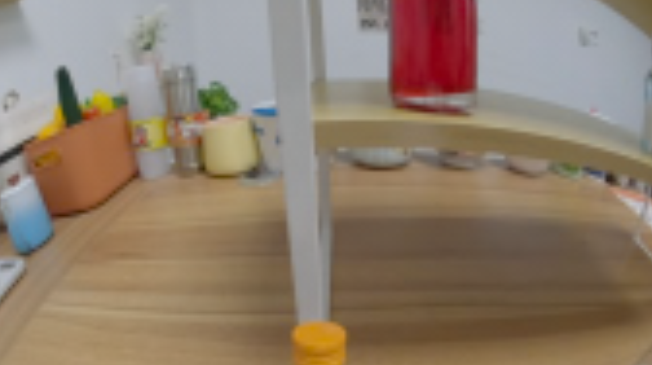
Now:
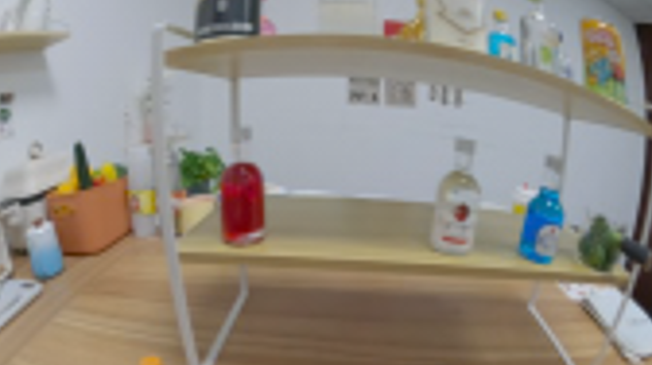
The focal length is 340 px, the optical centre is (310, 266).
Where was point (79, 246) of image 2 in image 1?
[71, 202]
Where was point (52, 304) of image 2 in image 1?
[40, 285]
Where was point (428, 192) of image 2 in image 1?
hidden
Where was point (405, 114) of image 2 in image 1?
hidden
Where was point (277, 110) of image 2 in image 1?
hidden
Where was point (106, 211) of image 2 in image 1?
[103, 151]
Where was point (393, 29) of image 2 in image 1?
out of view
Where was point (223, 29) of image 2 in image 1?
out of view
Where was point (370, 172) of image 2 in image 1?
hidden
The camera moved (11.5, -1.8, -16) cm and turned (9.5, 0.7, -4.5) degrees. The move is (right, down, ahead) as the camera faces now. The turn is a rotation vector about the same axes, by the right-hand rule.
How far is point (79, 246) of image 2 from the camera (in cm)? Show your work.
In image 1: (71, 202)
Lens distortion: too large to triangulate
Depth by eye: about 63.3 cm
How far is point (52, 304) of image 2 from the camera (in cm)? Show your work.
In image 1: (40, 285)
Lens distortion: too large to triangulate
Depth by eye: about 46.5 cm
